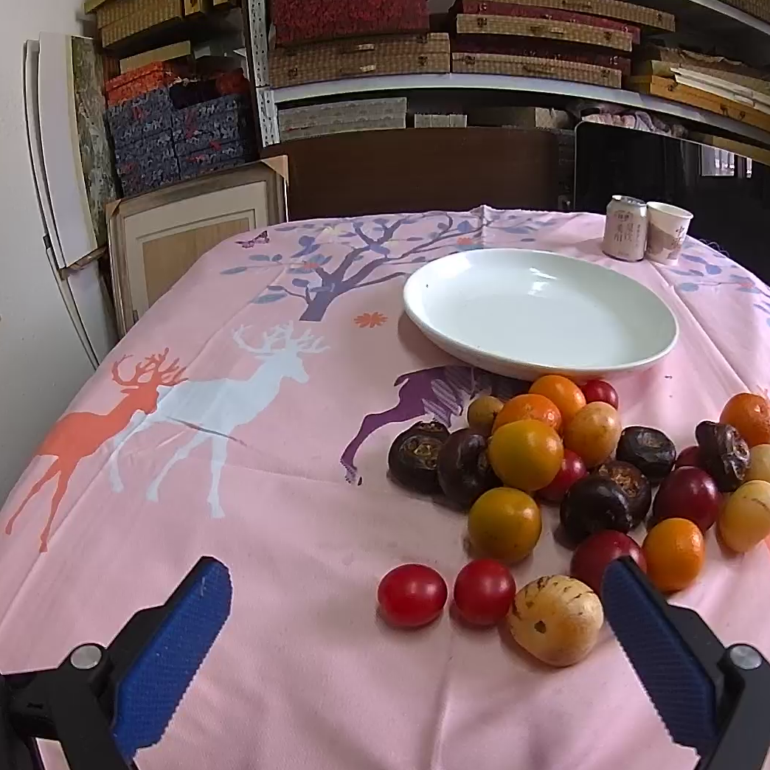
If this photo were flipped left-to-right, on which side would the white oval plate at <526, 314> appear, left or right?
Left
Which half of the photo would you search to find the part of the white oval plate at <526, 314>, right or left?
Right
